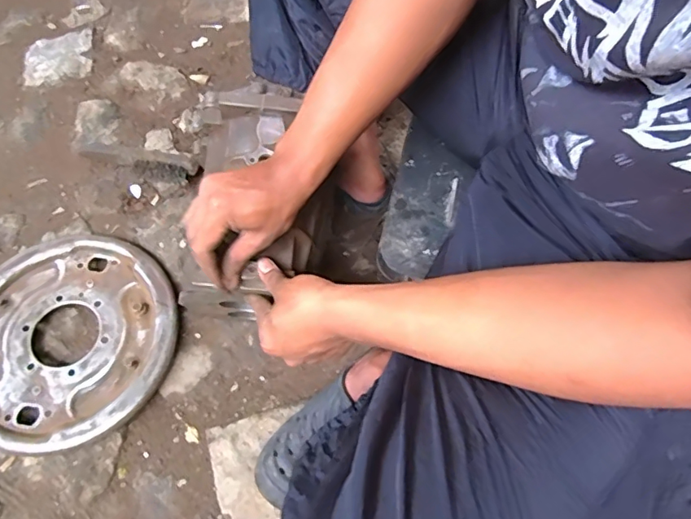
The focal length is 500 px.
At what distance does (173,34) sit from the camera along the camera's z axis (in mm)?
978

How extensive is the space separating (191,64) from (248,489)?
75.5 cm

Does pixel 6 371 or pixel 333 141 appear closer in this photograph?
pixel 333 141

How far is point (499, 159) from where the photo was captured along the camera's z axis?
1.500ft

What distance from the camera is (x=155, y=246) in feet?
2.551

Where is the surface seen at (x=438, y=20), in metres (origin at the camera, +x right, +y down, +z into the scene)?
(0.074, -0.192, 0.391)

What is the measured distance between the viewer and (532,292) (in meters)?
0.316

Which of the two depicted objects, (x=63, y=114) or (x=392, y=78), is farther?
(x=63, y=114)

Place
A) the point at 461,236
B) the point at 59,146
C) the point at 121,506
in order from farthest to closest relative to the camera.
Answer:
the point at 59,146, the point at 121,506, the point at 461,236

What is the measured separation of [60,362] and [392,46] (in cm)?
62.9

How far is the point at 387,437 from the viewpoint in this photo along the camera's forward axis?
321 millimetres

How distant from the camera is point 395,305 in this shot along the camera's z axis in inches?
14.67

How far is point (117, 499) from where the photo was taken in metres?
0.651

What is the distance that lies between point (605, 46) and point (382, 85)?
0.638 feet

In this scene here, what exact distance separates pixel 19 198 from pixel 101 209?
145 millimetres

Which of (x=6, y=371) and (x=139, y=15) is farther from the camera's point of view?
(x=139, y=15)

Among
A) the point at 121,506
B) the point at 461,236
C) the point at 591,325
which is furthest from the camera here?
the point at 121,506

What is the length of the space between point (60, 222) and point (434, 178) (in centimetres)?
61.2

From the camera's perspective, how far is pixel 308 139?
456 millimetres

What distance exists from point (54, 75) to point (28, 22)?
18.0 centimetres

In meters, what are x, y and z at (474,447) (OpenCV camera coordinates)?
(0.074, 0.106, 0.302)

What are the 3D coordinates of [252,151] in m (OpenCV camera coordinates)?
(-0.104, -0.122, 0.551)

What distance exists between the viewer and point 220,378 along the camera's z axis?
71.4 centimetres
